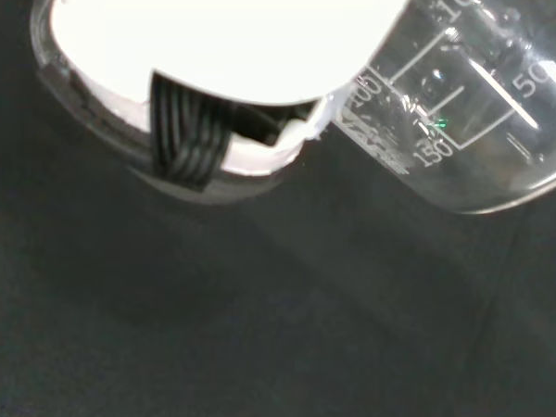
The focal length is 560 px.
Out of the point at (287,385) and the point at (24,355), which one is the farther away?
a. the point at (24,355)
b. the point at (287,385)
b.

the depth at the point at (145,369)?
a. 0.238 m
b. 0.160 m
a.

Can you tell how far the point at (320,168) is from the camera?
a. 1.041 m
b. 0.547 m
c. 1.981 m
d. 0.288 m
d.

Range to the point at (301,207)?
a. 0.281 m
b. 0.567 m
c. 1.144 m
a.

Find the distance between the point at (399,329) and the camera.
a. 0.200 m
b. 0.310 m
b.

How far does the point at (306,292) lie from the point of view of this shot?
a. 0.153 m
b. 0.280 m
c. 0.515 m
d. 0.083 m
b.

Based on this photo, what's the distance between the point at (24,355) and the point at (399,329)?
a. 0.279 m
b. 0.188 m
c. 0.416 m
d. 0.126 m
b.

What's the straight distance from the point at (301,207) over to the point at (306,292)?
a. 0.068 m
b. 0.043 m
b.

